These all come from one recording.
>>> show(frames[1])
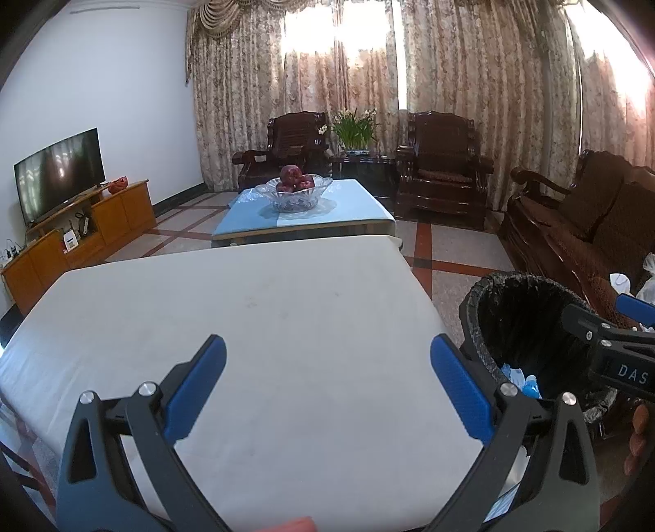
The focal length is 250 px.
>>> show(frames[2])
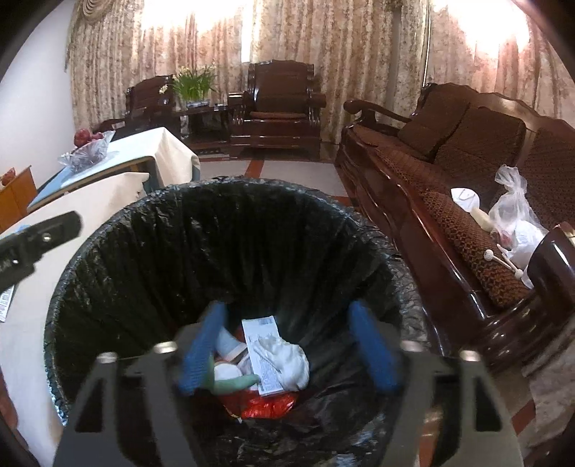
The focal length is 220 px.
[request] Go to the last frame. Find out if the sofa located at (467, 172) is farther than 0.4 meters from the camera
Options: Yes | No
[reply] Yes
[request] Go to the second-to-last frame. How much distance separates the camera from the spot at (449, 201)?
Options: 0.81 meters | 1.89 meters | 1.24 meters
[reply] 1.89 meters
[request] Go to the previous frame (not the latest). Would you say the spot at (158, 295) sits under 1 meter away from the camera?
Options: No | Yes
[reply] Yes
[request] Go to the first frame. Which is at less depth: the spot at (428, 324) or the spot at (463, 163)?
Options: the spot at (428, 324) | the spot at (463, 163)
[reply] the spot at (428, 324)
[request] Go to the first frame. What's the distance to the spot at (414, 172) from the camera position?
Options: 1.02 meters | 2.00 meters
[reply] 2.00 meters
